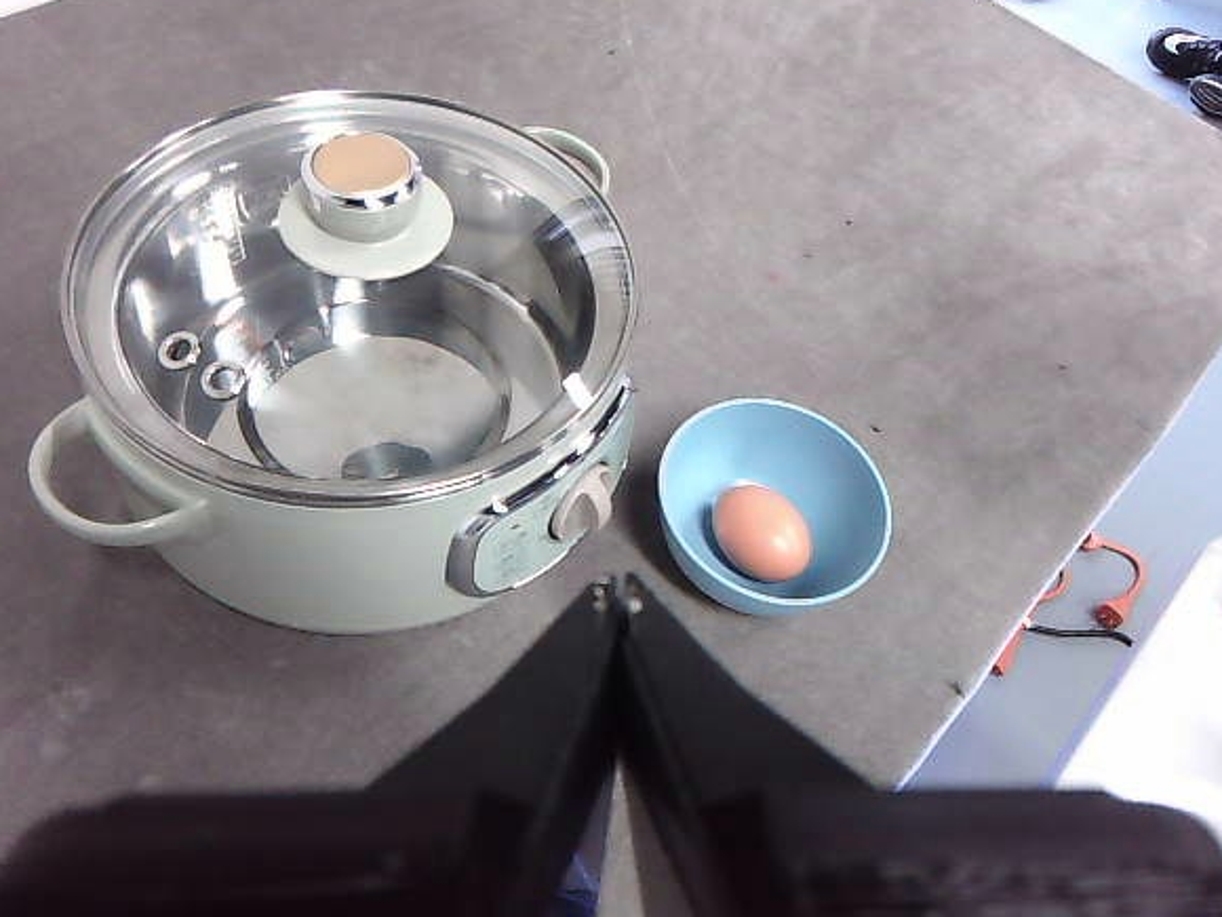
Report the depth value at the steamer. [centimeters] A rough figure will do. 37 cm
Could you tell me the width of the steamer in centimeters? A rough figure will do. 24 cm
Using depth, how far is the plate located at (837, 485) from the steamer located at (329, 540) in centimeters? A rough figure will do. 27 cm
